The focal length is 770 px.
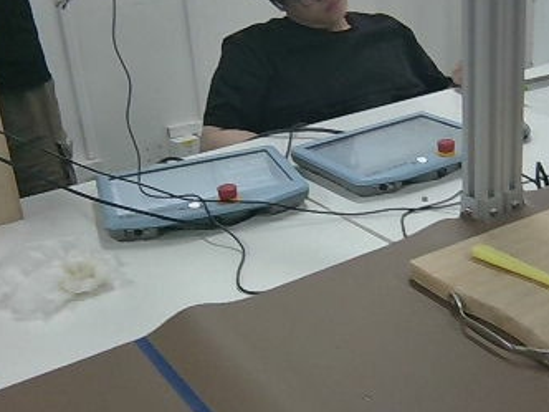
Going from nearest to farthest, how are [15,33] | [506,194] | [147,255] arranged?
[506,194], [147,255], [15,33]

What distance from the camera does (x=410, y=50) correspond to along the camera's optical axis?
1829mm

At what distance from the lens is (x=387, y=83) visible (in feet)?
5.673

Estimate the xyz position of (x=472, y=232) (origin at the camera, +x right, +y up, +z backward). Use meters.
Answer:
(0.196, -0.026, -0.754)

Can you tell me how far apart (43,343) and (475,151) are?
50.2 centimetres

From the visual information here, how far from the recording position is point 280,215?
1109mm

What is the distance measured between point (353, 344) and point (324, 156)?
2.198ft

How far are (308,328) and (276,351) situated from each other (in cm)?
3.9

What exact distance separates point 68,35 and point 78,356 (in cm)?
180.6

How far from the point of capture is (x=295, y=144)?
1.364 m

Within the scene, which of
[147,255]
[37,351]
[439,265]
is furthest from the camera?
[147,255]

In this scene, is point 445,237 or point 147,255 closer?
point 445,237

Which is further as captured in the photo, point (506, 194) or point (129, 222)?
point (129, 222)

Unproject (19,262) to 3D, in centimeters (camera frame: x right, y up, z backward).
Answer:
(-31.8, -7.0, -98.3)

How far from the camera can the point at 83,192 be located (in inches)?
48.15

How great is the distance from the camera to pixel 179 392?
0.572m

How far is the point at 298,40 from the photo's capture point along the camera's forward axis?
1.727m

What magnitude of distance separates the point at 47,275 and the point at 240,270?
0.231 metres

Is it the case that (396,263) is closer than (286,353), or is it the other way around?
(286,353)

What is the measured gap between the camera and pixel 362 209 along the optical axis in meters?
1.111

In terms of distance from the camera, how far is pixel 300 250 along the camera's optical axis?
3.295ft

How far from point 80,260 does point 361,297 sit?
426 mm

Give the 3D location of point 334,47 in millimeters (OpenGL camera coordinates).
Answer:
(137, 360, -1734)
